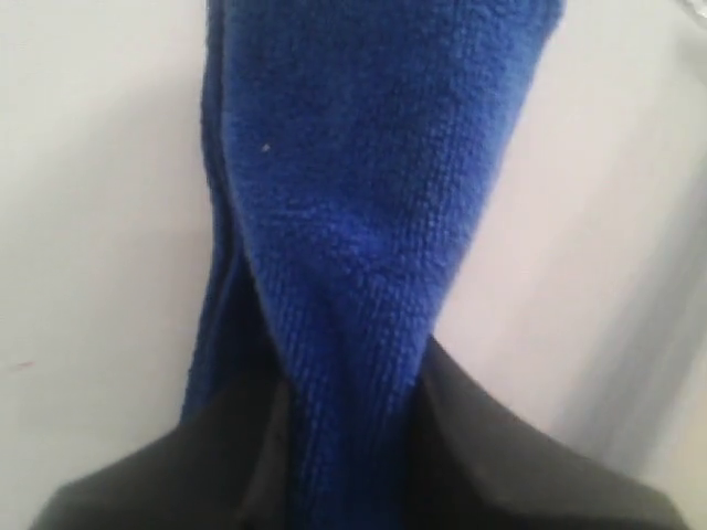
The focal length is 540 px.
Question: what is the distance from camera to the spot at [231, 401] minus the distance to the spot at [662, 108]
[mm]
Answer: -95 millimetres

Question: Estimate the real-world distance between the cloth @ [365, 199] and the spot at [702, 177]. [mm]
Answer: 143 millimetres

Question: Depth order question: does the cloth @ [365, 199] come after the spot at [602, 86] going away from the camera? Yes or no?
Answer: no

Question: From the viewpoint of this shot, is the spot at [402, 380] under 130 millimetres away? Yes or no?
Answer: yes

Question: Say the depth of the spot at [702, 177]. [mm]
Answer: 182 millimetres

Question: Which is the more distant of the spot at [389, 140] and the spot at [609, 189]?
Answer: the spot at [609, 189]

